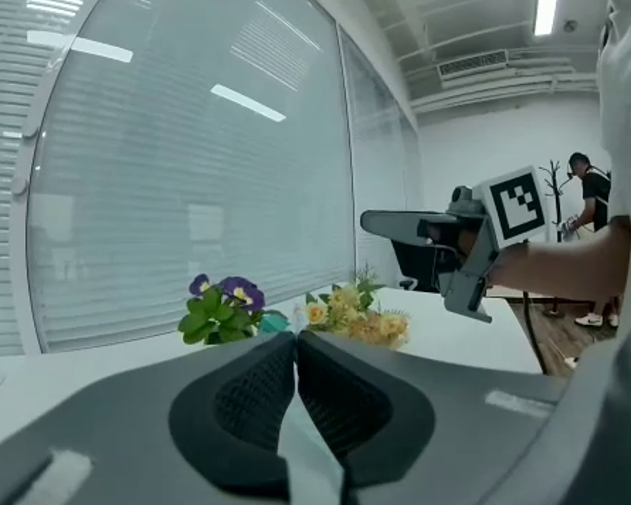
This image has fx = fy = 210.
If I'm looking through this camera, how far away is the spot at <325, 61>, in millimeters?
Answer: The spot at <325, 61> sits about 814 millimeters away.
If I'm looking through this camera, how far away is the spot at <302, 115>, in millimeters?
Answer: The spot at <302, 115> sits about 704 millimeters away.
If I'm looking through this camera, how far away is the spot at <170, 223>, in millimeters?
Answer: The spot at <170, 223> sits about 393 millimeters away.
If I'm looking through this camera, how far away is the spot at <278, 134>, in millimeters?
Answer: The spot at <278, 134> sits about 618 millimeters away.
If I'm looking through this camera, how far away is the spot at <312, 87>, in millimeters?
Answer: The spot at <312, 87> sits about 741 millimeters away.
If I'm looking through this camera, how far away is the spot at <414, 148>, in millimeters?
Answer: The spot at <414, 148> sits about 2344 millimeters away.
